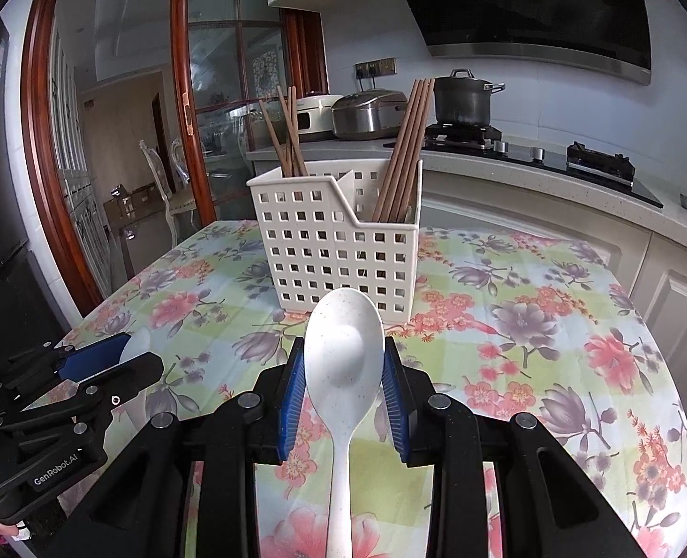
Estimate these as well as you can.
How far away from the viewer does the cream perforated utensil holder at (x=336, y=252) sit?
~10.0 in

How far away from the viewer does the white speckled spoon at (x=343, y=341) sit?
~4.6 in

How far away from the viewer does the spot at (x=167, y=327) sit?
~12.0 in

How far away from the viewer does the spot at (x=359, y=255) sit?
~9.9 in

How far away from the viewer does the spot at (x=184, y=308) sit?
~13.3 in

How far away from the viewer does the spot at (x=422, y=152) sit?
~26.5 in

